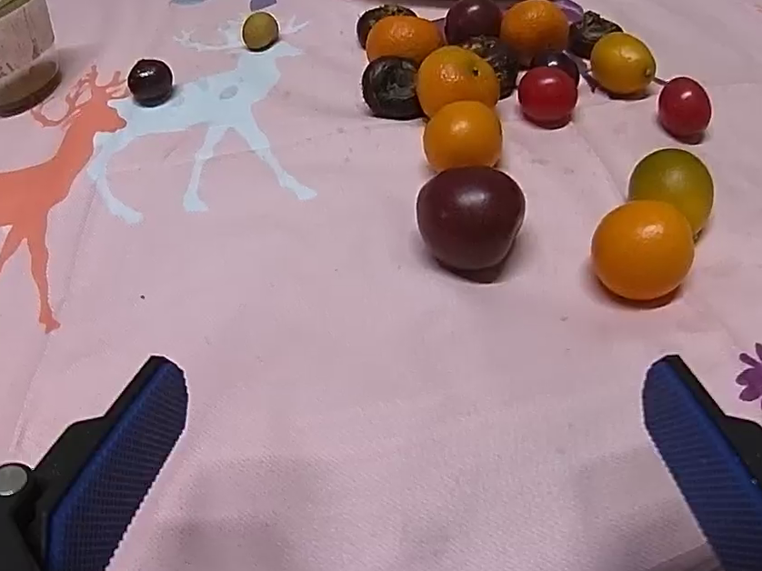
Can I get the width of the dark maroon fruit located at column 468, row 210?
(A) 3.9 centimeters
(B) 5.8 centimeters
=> A
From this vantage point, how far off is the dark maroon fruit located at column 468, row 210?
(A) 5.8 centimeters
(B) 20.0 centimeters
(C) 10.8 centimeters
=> B
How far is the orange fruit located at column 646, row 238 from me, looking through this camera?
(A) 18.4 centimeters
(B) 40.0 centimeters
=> A
